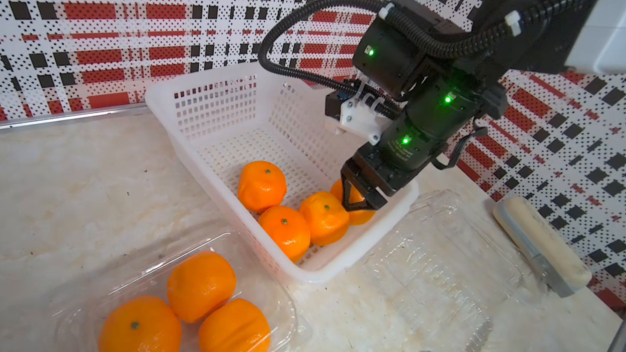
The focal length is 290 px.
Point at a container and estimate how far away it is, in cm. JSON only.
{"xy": [139, 277], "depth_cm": 35.2}
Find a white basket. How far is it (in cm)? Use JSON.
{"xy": [236, 115], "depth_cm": 51.3}
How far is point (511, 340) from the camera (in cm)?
42.7
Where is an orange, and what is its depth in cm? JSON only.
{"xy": [202, 278], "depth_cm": 30.0}
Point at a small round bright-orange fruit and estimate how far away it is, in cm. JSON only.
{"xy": [142, 326], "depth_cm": 26.8}
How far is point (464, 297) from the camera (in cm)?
45.2
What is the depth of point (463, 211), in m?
0.575
